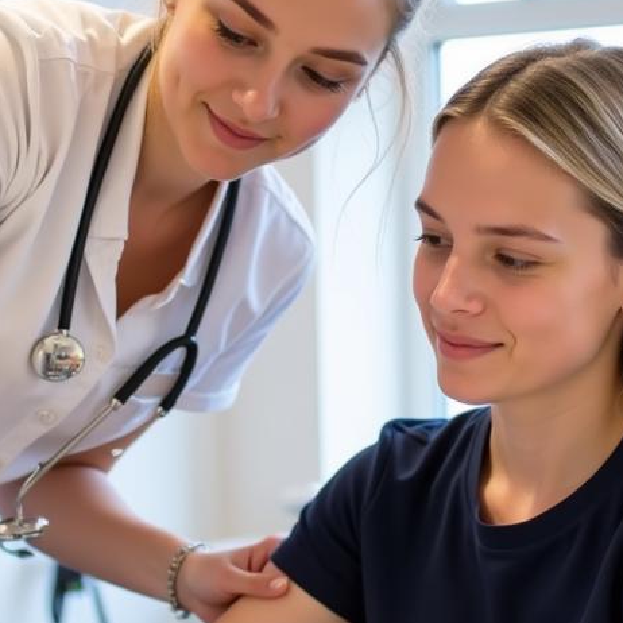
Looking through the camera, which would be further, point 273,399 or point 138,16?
point 273,399

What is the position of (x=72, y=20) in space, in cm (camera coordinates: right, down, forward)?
(-21, -25, 162)

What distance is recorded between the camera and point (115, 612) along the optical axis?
4.65m

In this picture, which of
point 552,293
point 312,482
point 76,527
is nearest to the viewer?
point 552,293

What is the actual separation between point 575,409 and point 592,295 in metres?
0.10

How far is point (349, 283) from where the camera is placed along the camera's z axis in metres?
4.90

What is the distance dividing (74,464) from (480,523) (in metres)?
0.59

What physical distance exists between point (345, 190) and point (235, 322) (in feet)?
9.67

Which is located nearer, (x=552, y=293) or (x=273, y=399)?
(x=552, y=293)

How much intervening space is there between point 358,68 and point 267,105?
0.29 ft

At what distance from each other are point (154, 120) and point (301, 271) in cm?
31

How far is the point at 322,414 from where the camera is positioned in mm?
4733

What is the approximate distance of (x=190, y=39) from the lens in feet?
5.00

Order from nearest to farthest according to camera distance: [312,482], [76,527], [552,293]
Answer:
[552,293] → [76,527] → [312,482]

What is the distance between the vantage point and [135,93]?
1635mm

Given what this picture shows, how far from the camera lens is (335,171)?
4678mm

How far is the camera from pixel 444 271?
155 cm

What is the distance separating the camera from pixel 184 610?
71.4 inches

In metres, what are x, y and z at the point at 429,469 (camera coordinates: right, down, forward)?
(0.11, 0.14, 1.66)

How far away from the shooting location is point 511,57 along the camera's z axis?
1574 millimetres

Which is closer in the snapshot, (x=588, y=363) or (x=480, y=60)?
(x=588, y=363)

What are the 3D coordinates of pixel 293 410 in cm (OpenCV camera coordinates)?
(-5, 26, 479)

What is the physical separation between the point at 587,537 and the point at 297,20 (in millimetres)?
464
